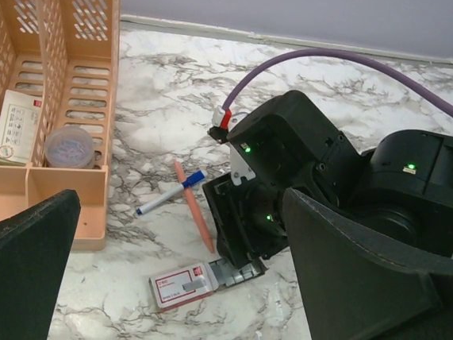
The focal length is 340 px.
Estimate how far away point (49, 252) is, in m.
0.118
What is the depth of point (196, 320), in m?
0.401
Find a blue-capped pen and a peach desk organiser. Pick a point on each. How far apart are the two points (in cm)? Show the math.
Blue-capped pen: at (164, 198), depth ≈ 46.6 cm
Peach desk organiser: at (9, 18), depth ≈ 49.4 cm
Difference in the image plane ≈ 34.4 cm
Depth difference = 49.4 - 46.6 = 2.8 cm
Distance = sqrt(difference in the image plane^2 + depth difference^2) = sqrt(34.4^2 + 2.8^2) = 34.5 cm
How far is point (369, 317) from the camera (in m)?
0.078
